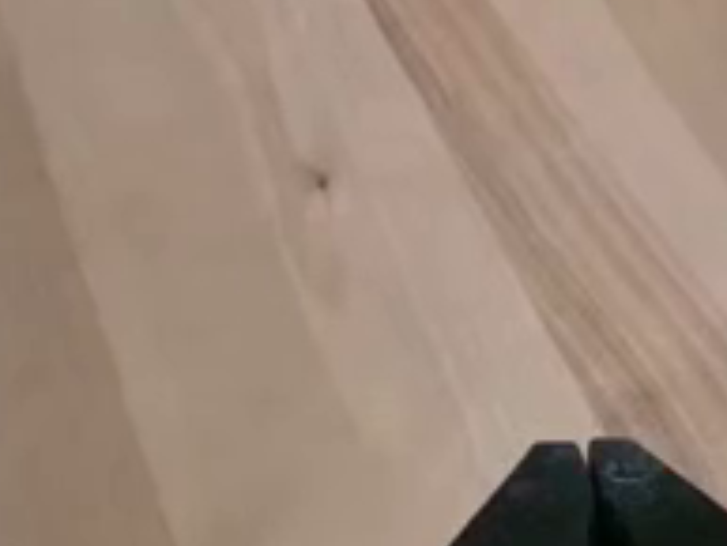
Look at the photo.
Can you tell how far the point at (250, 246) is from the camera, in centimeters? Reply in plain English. The distance from the camera to the point at (250, 246) is 29.0 centimeters.
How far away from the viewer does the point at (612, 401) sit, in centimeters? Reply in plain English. The distance from the camera to the point at (612, 401) is 24.0 centimeters.
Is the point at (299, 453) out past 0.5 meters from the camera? No
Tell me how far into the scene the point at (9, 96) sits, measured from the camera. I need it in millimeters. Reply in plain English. From the lens, the point at (9, 96) is about 342 millimeters away.
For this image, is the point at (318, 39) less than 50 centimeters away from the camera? Yes
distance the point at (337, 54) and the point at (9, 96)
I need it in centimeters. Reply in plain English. The Euclidean distance from the point at (337, 54) to the point at (9, 96) measures 10.0 centimeters.
